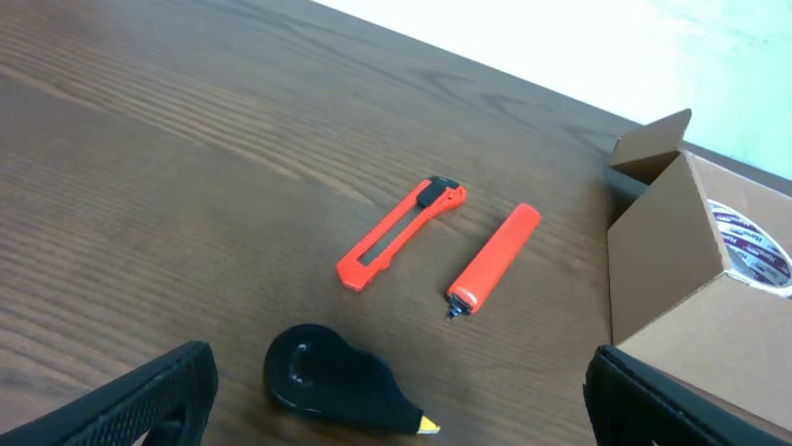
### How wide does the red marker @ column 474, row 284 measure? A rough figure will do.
I'd put it at 2 cm.

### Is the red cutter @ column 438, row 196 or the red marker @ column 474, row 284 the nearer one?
The red marker is nearer.

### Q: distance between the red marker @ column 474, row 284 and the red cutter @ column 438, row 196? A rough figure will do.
Around 9 cm, point to point.

